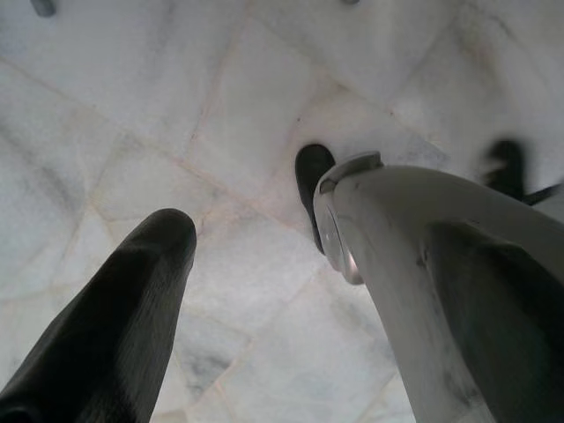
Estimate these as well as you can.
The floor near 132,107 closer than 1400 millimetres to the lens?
Yes.

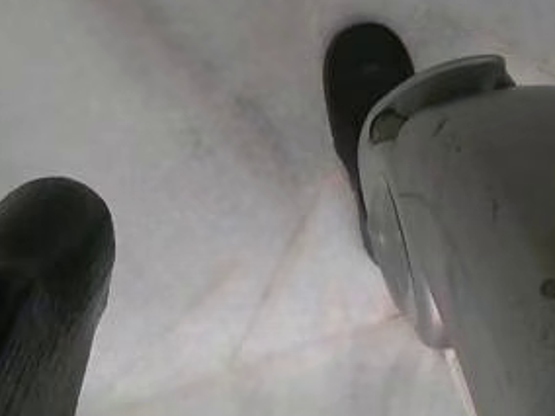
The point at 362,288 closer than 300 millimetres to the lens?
No.

